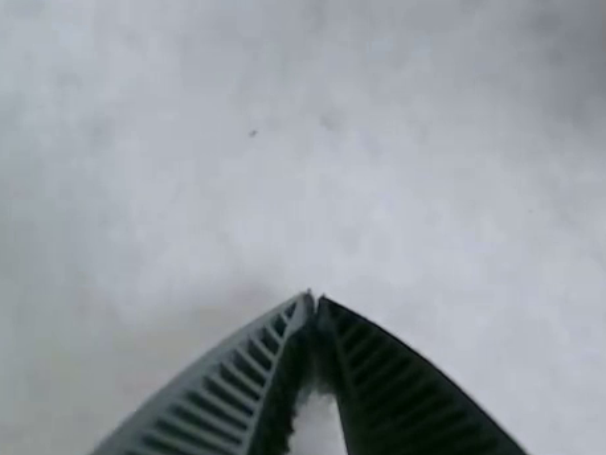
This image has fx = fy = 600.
Seen from the camera, the spot at [459, 98] lies at a depth of 0.156 meters.
Seen from the camera, the spot at [16, 196] lies at a depth of 0.178 meters.
Seen from the camera, the spot at [469, 290] lies at a depth of 0.149 meters.
Seen from the camera, the spot at [289, 245] lies at a depth of 0.160 meters.
Seen from the camera, the spot at [256, 49] lies at a depth of 0.171 meters.
Seen from the camera, the spot at [44, 296] lies at a depth of 0.172 meters.
The z-distance from the camera to the spot at [420, 306] is 0.151 meters.
The spot at [420, 306] lies at a distance from the spot at [469, 290] of about 0.013 meters.
